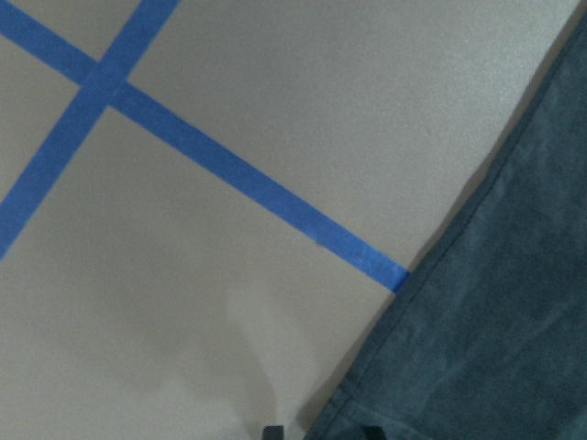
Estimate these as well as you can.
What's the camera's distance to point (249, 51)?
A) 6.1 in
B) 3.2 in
A) 6.1 in
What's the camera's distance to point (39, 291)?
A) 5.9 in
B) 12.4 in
A) 5.9 in
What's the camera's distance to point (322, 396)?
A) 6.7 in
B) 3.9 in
A) 6.7 in
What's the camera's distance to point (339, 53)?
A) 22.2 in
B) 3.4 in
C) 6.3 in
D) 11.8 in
C) 6.3 in
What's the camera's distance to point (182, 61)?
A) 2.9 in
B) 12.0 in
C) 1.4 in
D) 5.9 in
D) 5.9 in
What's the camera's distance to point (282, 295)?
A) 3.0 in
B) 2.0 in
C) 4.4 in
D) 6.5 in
D) 6.5 in
